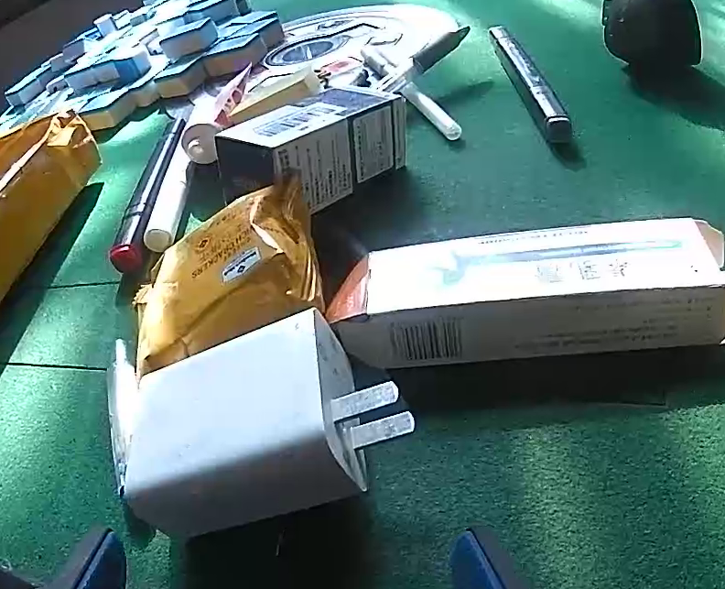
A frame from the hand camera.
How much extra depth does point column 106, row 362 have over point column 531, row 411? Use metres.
0.053
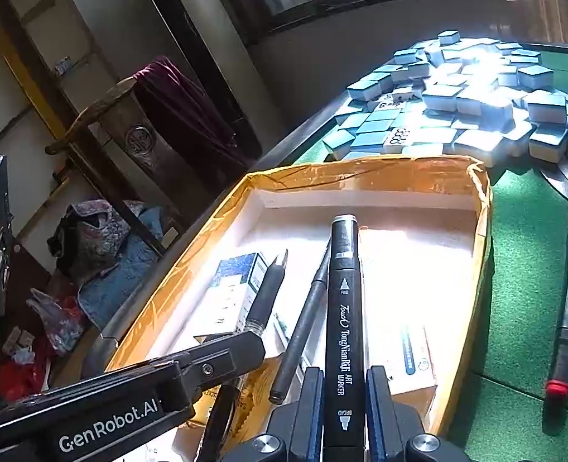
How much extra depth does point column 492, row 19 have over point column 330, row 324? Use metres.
0.856
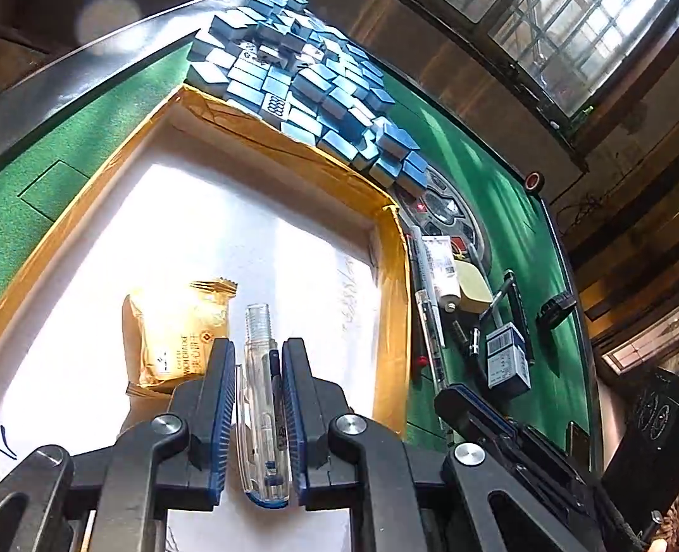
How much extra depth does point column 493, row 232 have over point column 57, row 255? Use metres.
0.412
